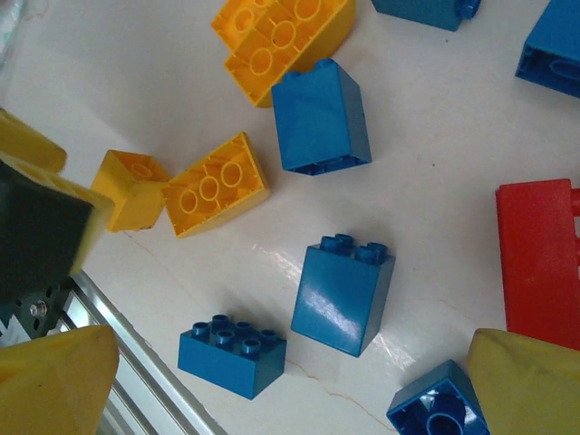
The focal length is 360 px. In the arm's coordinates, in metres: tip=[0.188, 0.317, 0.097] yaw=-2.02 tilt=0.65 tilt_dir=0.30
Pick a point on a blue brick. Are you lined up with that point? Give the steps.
Blue brick: at (345, 281)
Where the gripper would land if lowered vertically: (353, 301)
Error right in the picture ≈ -0.003 m
Error up in the picture ≈ 0.007 m
Picture right, in the arm's axes = (cos(yaw), sin(yaw)) = (cos(-2.02), sin(-2.02)) = (-0.434, -0.901)
Picture up, in the arm's axes = (-sin(yaw), cos(yaw)) = (0.901, -0.434)
Move = error right · picture right + error up · picture up = -0.003 · (-0.434, -0.901) + 0.007 · (0.901, -0.434) = (0.008, 0.000) m
Goal = tip + move = (0.188, 0.317) + (0.008, 0.000) = (0.196, 0.317) m
Length of the move = √(0.008² + 0.000²) = 0.008 m
Lined up (within 0.02 m)? 0.008 < 0.02, so yes
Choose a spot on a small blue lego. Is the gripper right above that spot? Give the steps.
Small blue lego: at (323, 138)
Where the gripper would land if lowered vertically: (353, 301)
Error right in the picture ≈ -0.014 m
Error up in the picture ≈ 0.065 m
Picture right, in the arm's axes = (cos(yaw), sin(yaw)) = (cos(-2.02), sin(-2.02)) = (-0.434, -0.901)
Picture up, in the arm's axes = (-sin(yaw), cos(yaw)) = (0.901, -0.434)
Move = error right · picture right + error up · picture up = -0.014 · (-0.434, -0.901) + 0.065 · (0.901, -0.434) = (0.065, -0.016) m
Goal = tip + move = (0.188, 0.317) + (0.065, -0.016) = (0.253, 0.301) m
Length of the move = √(0.065² + (-0.016)²) = 0.067 m
Lined up (within 0.02 m)? 0.067 ≥ 0.02, so no
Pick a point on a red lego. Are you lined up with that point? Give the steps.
Red lego: at (536, 212)
Where the gripper would land if lowered vertically: (353, 301)
Error right in the picture ≈ 0.060 m
Error up in the picture ≈ 0.036 m
Picture right, in the arm's axes = (cos(yaw), sin(yaw)) = (cos(-2.02), sin(-2.02)) = (-0.434, -0.901)
Picture up, in the arm's axes = (-sin(yaw), cos(yaw)) = (0.901, -0.434)
Move = error right · picture right + error up · picture up = 0.060 · (-0.434, -0.901) + 0.036 · (0.901, -0.434) = (0.006, -0.070) m
Goal = tip + move = (0.188, 0.317) + (0.006, -0.070) = (0.194, 0.247) m
Length of the move = √(0.006² + (-0.070)²) = 0.070 m
Lined up (within 0.02 m)? 0.070 ≥ 0.02, so no
